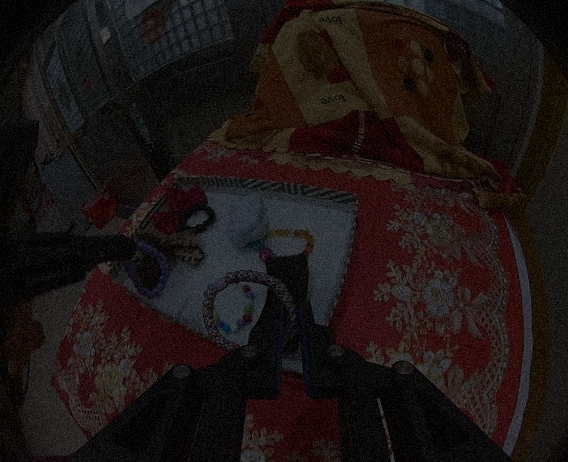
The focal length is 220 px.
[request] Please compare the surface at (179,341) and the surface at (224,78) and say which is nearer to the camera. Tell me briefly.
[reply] I'd say the surface at (179,341).
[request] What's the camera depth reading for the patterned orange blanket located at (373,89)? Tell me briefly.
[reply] Its depth is about 33.2 centimetres.
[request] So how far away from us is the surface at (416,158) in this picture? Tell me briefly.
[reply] Roughly 34.4 centimetres from the viewpoint.
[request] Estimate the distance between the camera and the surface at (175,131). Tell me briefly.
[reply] The surface at (175,131) sits about 87.7 centimetres away.
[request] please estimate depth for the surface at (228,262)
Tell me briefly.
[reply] The depth is 28.6 centimetres.
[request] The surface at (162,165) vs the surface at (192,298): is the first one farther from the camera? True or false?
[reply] True
